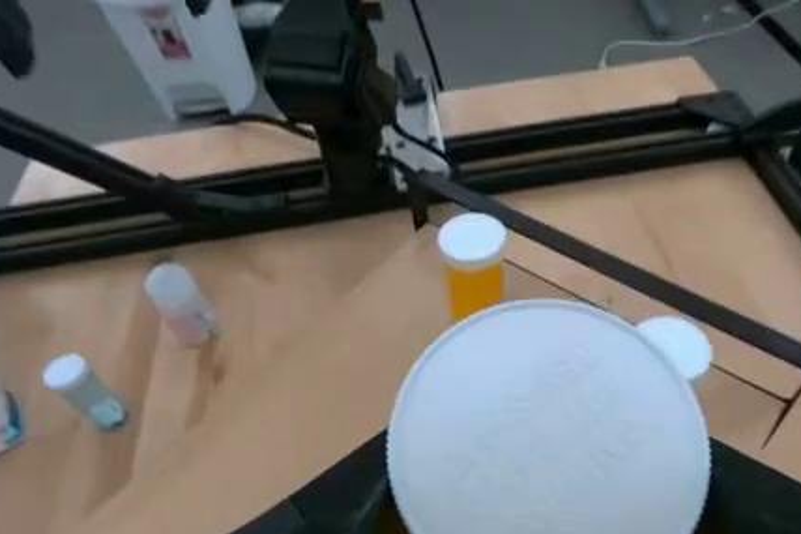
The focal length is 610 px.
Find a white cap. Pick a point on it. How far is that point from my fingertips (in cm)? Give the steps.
Where the fingertips would meet: pixel (530, 443), depth: about 10.9 cm
White cap: pixel (472, 237), depth: about 23.1 cm
Forward = object depth - fingertip depth = 23.1 - 10.9 = 12.2 cm
Right of the fingertips: about -1.0 cm
Down from the fingertips: about -5.8 cm
Straight-line distance = sqrt(forward^2 + right^2 + down^2) = sqrt(12.2^2 + (-1.0)^2 + (-5.8)^2) = 13.5 cm
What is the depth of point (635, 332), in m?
0.090
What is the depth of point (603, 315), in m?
0.091
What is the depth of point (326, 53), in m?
0.442
